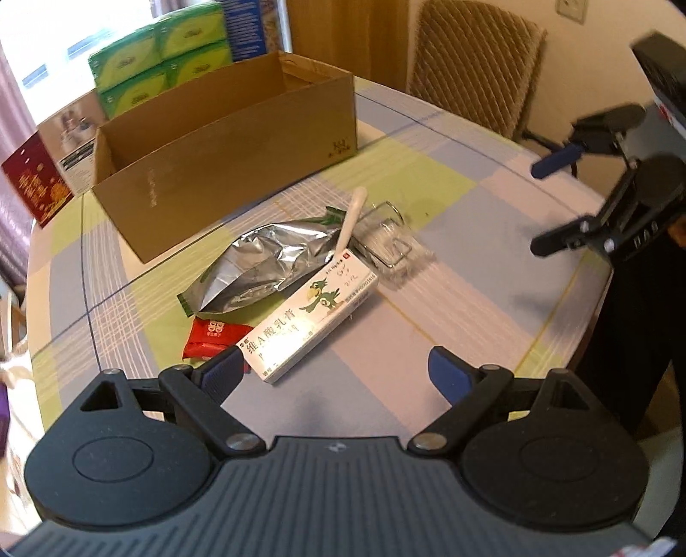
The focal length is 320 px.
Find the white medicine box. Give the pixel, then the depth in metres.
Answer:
(315, 315), 0.246 metres

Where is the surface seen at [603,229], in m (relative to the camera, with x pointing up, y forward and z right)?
(0.025, 0.145, 0.160)

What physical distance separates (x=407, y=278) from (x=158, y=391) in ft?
0.854

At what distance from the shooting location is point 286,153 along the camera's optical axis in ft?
1.197

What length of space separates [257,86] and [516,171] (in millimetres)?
433

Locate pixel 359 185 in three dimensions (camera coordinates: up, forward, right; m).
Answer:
(0.108, 0.399, 0.026)

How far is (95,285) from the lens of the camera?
1.064ft

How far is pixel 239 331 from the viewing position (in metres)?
0.267

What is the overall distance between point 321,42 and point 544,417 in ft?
3.087

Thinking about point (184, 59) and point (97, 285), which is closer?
point (97, 285)

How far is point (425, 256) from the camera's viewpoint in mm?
323

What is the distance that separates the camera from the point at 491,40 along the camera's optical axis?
641 millimetres

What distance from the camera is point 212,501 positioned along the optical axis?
0.041 metres

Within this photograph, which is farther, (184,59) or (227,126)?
(184,59)

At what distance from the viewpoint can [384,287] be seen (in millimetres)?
304

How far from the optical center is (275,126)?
0.330 metres

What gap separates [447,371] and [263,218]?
0.308m

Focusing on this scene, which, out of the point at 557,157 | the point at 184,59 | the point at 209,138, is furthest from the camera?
the point at 184,59

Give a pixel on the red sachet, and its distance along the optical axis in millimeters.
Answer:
[214,338], 254 millimeters
